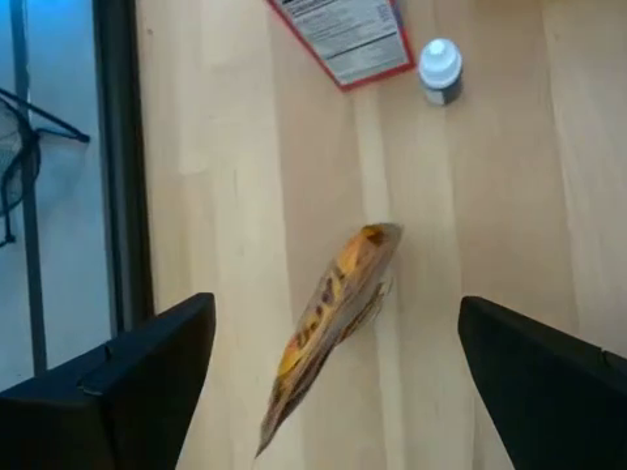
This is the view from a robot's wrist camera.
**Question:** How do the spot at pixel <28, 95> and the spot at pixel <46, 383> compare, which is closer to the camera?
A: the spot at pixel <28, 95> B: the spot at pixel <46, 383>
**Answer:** B: the spot at pixel <46, 383>

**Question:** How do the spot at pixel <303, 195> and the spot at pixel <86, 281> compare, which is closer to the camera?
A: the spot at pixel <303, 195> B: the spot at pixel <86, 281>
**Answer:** A: the spot at pixel <303, 195>

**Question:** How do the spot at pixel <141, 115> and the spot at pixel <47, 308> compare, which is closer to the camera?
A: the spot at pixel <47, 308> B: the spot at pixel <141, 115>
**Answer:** B: the spot at pixel <141, 115>

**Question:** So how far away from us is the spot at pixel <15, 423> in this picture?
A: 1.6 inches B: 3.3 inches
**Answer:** A: 1.6 inches

